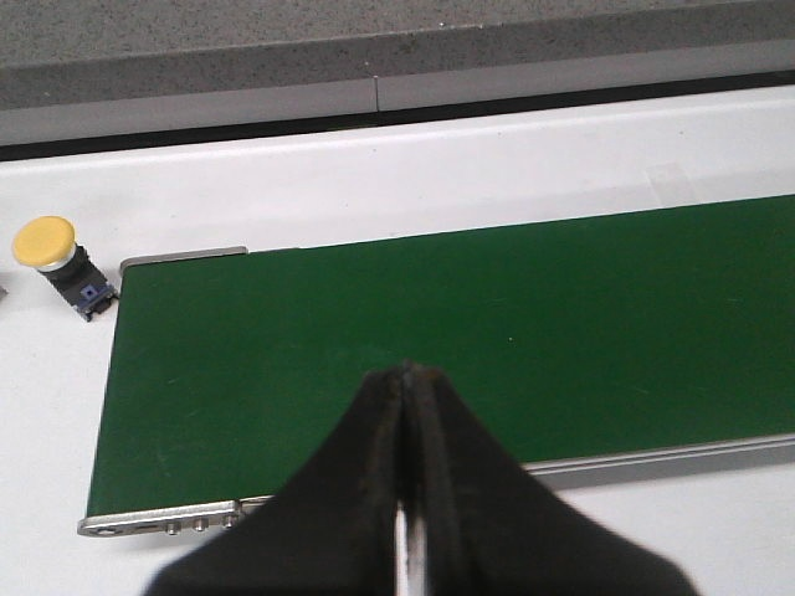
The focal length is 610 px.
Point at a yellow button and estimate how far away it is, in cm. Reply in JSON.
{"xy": [45, 241], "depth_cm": 38.7}
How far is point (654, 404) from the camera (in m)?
0.32
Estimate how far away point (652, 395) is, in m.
0.33
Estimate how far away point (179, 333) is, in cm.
35.7
